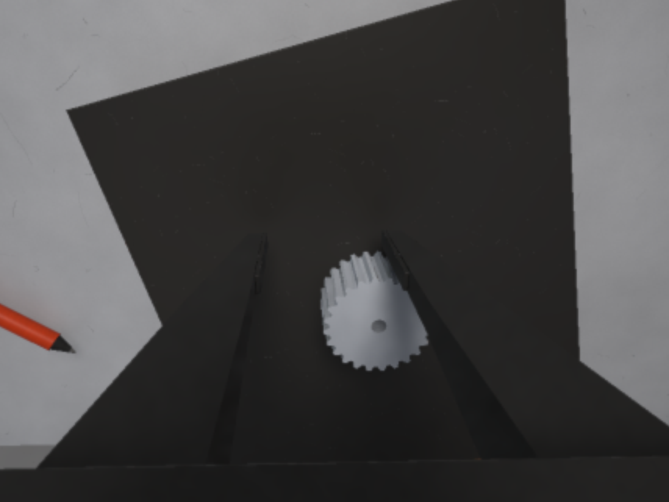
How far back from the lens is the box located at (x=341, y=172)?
About 17.1cm.
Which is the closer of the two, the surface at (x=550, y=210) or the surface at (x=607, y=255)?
The surface at (x=550, y=210).
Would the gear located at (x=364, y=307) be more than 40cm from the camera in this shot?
No.
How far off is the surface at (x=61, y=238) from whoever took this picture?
About 21.4cm.
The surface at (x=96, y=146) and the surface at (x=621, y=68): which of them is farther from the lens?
The surface at (x=621, y=68).
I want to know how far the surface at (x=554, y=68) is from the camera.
About 16.0cm.
